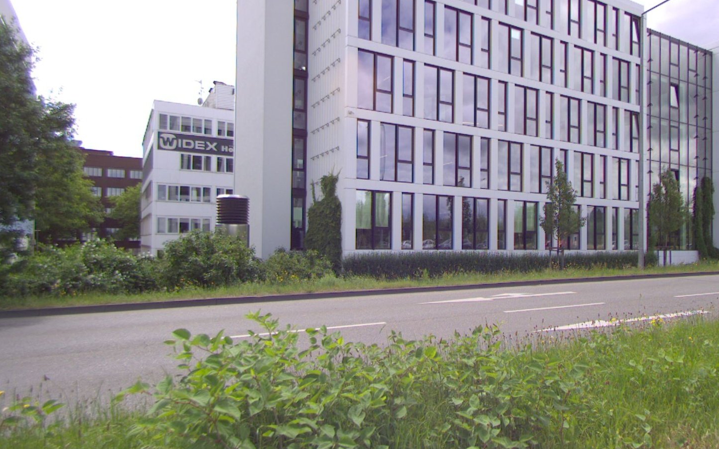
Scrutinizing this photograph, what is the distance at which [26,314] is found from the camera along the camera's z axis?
29.9 ft

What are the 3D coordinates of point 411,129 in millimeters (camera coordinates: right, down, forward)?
(2889, -5046, 26891)

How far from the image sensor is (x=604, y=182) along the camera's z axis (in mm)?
33767

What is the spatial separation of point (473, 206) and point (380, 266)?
7699mm

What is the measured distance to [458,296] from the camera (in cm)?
1130

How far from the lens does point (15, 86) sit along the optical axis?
34.2 feet

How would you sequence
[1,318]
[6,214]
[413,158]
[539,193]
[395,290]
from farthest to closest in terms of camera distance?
[539,193], [413,158], [395,290], [6,214], [1,318]

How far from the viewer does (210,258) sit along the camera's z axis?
17.1m

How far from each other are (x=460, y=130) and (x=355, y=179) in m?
7.41

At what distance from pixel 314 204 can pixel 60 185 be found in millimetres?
15829

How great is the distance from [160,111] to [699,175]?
54.7 m

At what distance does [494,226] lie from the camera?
29229mm

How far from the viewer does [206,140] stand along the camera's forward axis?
186ft

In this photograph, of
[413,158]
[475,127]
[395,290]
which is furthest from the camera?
[475,127]

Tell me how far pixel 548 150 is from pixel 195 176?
129 feet

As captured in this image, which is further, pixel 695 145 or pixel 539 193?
pixel 695 145

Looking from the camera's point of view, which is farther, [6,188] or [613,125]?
[613,125]

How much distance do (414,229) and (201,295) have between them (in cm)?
1735

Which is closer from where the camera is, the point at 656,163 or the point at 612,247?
the point at 656,163

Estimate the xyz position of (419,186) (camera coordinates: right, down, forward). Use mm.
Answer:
(3316, -1979, 26899)

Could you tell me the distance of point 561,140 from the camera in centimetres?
3187

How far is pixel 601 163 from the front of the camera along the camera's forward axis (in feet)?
112

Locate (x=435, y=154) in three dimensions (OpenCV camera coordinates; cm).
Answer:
(429, -378, 2742)
